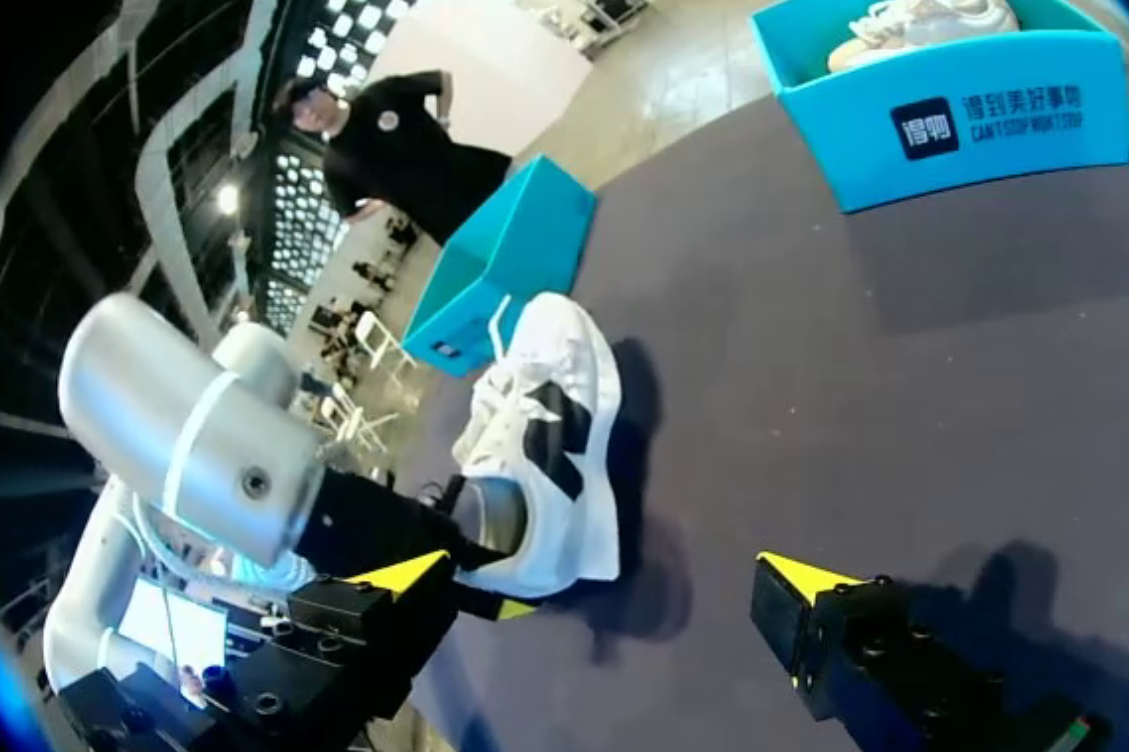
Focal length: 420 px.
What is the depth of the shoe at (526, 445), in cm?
35.3
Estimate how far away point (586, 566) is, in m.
0.320
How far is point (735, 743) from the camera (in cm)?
21.7
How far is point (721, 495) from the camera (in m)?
0.319
